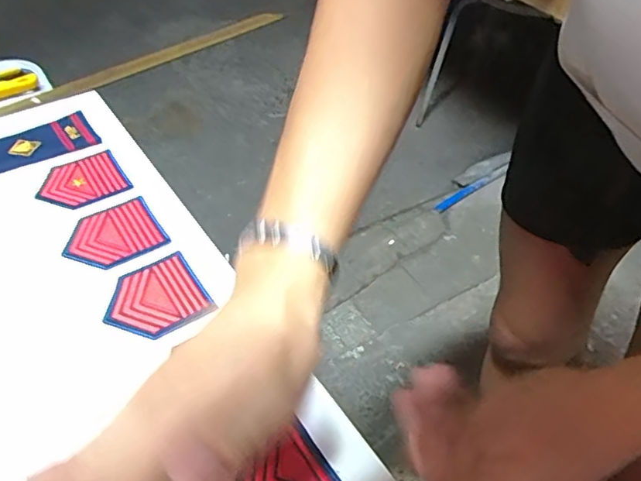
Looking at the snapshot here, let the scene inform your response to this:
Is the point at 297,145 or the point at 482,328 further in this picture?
the point at 482,328

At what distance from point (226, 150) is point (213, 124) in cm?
14.3

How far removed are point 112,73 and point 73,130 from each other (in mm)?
113

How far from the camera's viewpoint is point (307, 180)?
29.9 cm

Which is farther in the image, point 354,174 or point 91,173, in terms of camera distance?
point 91,173

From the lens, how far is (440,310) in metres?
1.319

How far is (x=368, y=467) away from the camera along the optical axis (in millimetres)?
295

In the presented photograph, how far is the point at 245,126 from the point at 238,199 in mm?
302

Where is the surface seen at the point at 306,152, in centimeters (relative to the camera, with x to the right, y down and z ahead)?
(-0.8, -5.0, 30.8)

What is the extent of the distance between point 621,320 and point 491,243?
823 mm

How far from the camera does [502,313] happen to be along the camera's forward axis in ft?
2.103

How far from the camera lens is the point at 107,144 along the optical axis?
1.601 feet

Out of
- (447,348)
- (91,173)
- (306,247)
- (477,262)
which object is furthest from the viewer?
(477,262)

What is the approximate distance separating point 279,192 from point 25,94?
400mm

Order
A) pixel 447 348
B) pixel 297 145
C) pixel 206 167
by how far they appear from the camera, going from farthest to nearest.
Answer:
1. pixel 206 167
2. pixel 447 348
3. pixel 297 145

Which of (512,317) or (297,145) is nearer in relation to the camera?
(297,145)

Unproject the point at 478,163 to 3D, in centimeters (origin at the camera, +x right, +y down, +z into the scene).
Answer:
(47.7, -23.1, 163.3)

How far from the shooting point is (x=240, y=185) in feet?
5.053

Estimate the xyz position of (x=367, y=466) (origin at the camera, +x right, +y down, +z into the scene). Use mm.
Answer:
(26, 125, 296)

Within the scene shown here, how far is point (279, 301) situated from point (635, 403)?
17.6cm

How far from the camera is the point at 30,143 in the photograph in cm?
48.2

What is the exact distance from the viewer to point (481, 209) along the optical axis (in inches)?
59.64

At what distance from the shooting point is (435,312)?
1321 millimetres
